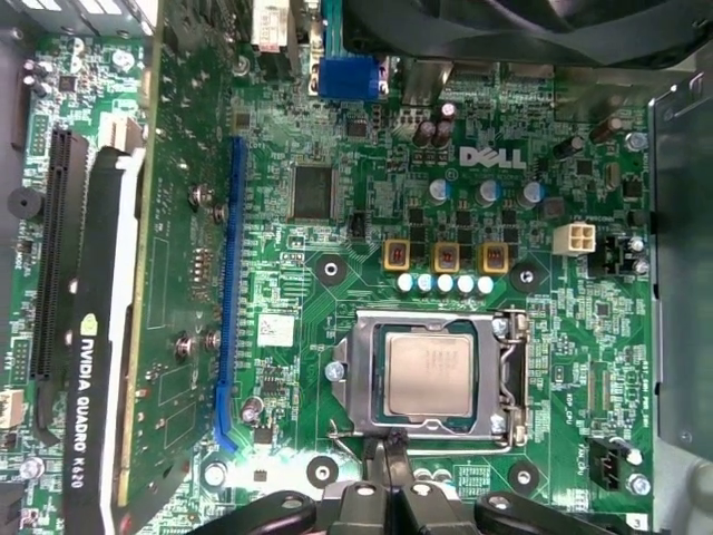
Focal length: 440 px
[INFO] the surface at (165, 319) to the cpu at (431, 373) straight line: 96 millimeters.
[INFO] camera depth of the cpu at (431, 373): 161 millimeters.
[INFO] 3D dist the circuit board at (333, 256) to the surface at (694, 385): 141 millimeters.
[INFO] distance from camera to the circuit board at (333, 256): 168 millimeters.
[INFO] farther item, the surface at (203, 215) vs the surface at (694, 385): The surface at (694, 385).
[INFO] the surface at (378, 147) distance to camera: 172 millimeters.
[INFO] the surface at (459, 389) camera distance: 161 millimeters.
[INFO] the surface at (165, 319) depth (from camera): 106 millimeters.
